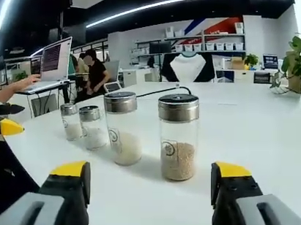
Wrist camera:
Q1. camera to the point at 93,95 distance pls
A) 2.2 metres
B) 4.1 metres
A1. A)

Q2. The point at 66,109 or the point at 169,12: which one is farther away from the camera?
A) the point at 169,12
B) the point at 66,109
A2. A)

Q3. Please identify which of the point at 138,13 and the point at 240,18 is nearest the camera.
A) the point at 240,18
B) the point at 138,13
A3. A)

Q4. Please compare the point at 114,77 and the point at 250,99 and say which is nearer to the camera.
A) the point at 250,99
B) the point at 114,77
A4. A)

Q5. The point at 93,95 from the point at 240,18, distance?
A) 1.2 metres
B) 5.0 metres
C) 2.5 metres
A5. B)

